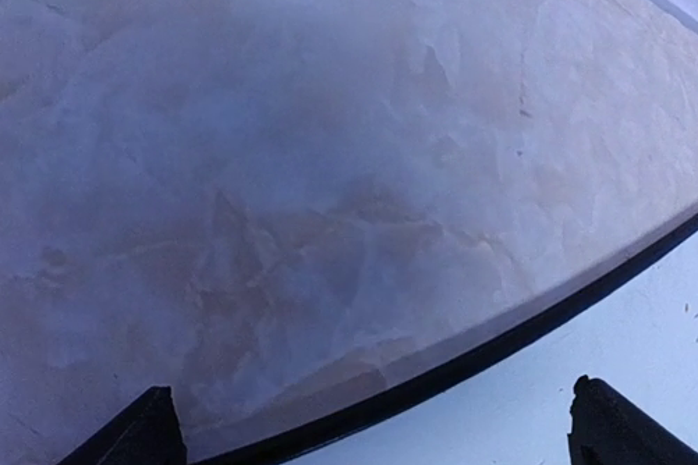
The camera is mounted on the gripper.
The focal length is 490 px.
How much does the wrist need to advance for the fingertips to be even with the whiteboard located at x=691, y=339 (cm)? The whiteboard located at x=691, y=339: 6.1 cm.
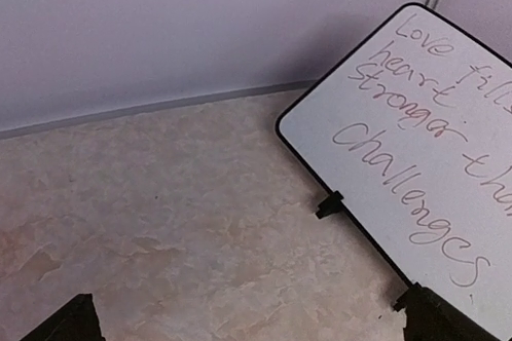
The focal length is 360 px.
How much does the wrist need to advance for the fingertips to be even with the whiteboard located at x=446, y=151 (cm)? The whiteboard located at x=446, y=151: 27.9 cm.
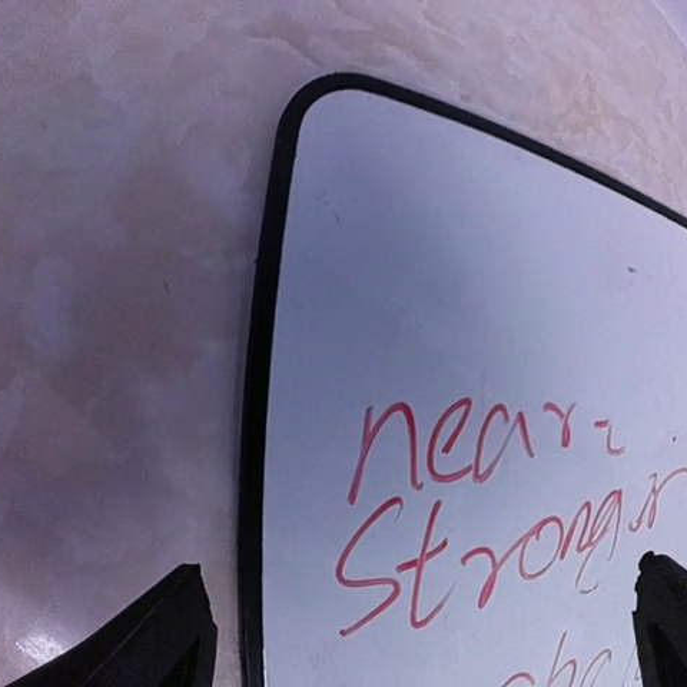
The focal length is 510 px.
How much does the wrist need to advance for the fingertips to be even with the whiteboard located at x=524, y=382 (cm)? The whiteboard located at x=524, y=382: 8.5 cm.
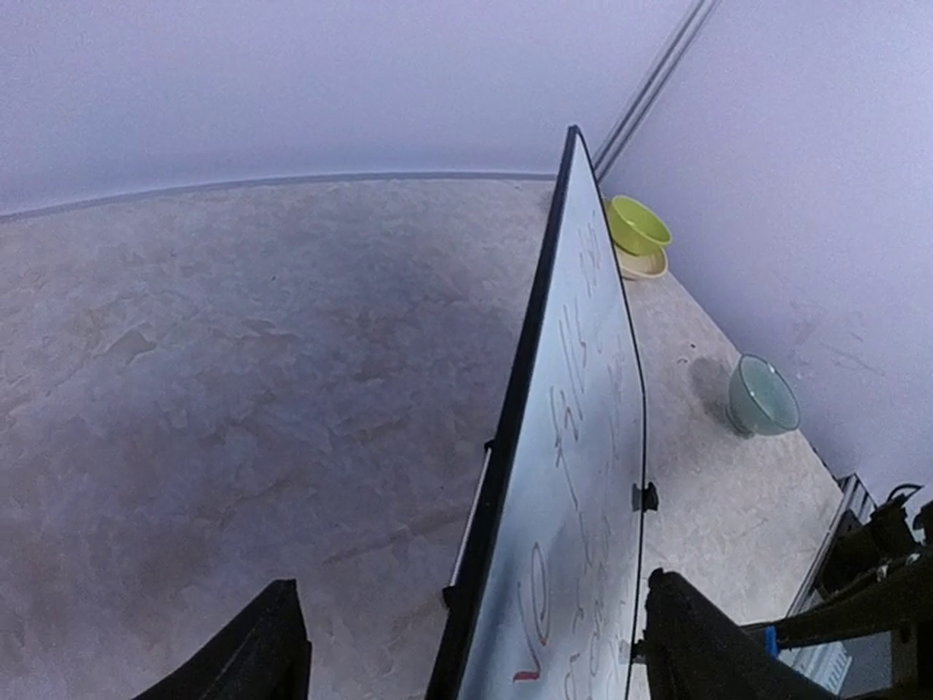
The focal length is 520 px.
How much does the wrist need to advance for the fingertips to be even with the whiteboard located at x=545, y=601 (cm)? The whiteboard located at x=545, y=601: 3.9 cm.
